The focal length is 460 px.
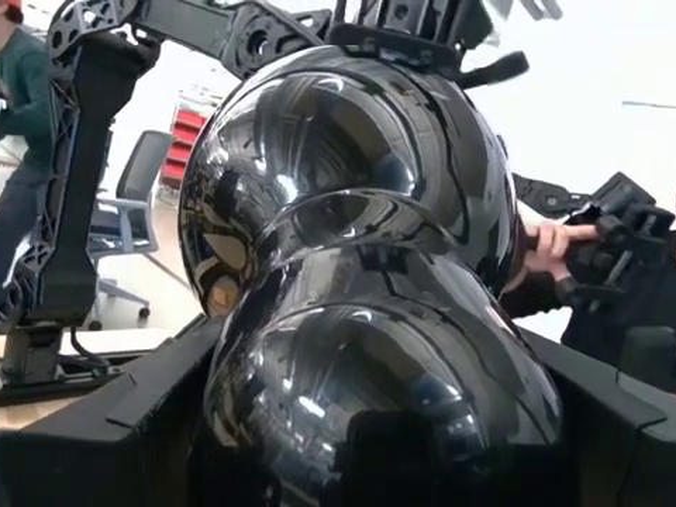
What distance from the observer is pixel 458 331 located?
71 mm

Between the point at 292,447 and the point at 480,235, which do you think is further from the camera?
the point at 480,235

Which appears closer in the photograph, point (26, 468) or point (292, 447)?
point (26, 468)

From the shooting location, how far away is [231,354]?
0.245 feet

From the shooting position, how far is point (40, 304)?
0.45 metres

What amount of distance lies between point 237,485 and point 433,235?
6.2 cm

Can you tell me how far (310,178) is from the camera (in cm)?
10.6

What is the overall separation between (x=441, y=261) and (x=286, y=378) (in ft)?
0.12

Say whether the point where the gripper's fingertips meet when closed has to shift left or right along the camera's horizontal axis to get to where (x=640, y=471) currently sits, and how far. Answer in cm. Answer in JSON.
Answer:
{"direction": "right", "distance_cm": 3.3}

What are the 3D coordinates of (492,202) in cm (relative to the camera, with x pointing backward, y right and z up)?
(-11.6, 3.9, 1.3)

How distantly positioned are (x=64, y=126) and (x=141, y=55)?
10.3 centimetres

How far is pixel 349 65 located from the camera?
11.4 centimetres

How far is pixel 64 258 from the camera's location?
45.6 centimetres

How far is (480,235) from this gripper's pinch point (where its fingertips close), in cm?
3.8

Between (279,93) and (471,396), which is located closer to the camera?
(471,396)

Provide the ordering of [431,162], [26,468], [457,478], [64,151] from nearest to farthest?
[26,468] < [457,478] < [431,162] < [64,151]

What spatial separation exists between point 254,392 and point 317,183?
54mm

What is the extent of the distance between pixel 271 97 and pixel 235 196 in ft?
0.08

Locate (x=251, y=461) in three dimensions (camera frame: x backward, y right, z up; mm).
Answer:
(-64, -12, -30)

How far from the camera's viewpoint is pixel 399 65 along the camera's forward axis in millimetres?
118

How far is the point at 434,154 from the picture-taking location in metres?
0.11

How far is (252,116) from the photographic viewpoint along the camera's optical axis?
11.0 centimetres

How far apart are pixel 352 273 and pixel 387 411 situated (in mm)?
25

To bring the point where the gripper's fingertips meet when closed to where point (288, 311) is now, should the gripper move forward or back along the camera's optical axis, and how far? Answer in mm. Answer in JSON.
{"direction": "back", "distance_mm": 35}

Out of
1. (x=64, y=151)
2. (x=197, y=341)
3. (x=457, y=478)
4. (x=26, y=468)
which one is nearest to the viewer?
(x=26, y=468)

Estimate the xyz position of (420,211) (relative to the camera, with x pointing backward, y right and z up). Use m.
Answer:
(-0.102, 0.018, 0.009)

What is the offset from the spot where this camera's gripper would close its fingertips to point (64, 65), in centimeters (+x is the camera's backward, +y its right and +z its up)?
(-30.8, -26.4, 19.7)
